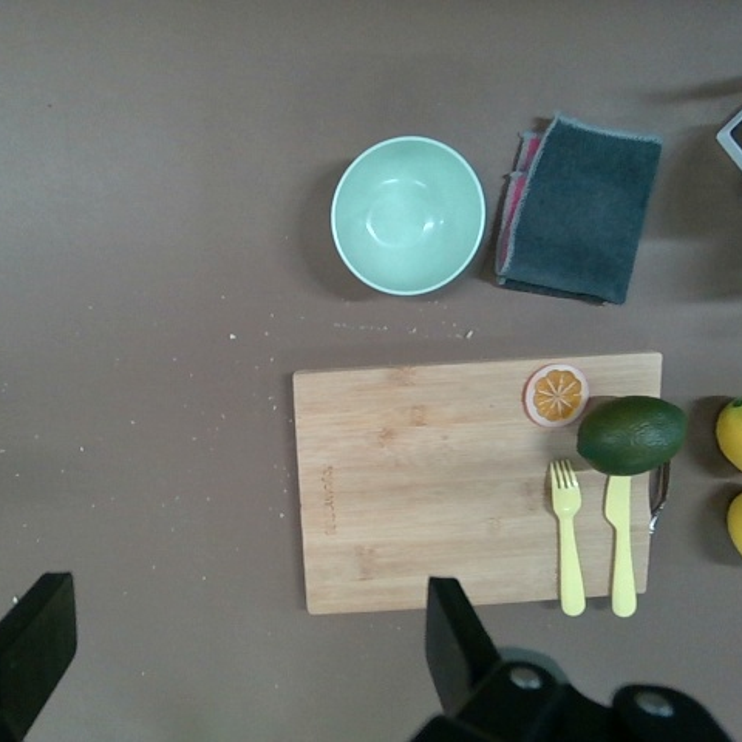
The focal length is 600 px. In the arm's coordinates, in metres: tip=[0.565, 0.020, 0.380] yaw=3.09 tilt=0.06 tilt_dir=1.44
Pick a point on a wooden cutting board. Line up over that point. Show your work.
Wooden cutting board: at (424, 459)
Spot straight below the gripper: (281, 367)
Gap right in the picture ≈ 0.129 m
Gap up in the picture ≈ -0.084 m
Picture right, in the arm's axes = (cos(yaw), sin(yaw)) = (cos(3.09), sin(3.09)) = (-0.999, 0.052)
Picture up, in the arm's axes = (-sin(yaw), cos(yaw)) = (-0.052, -0.999)
Move = gap right · picture right + gap up · picture up = 0.129 · (-0.999, 0.052) + (-0.084) · (-0.052, -0.999) = (-0.125, 0.091) m
Target = tip + move = (0.565, 0.020) + (-0.125, 0.091) = (0.440, 0.111) m
Distance to move = √((-0.125)² + 0.091²) = 0.155 m
Lined up before moving (within 0.02 m)? 0.155 ≥ 0.02, so no
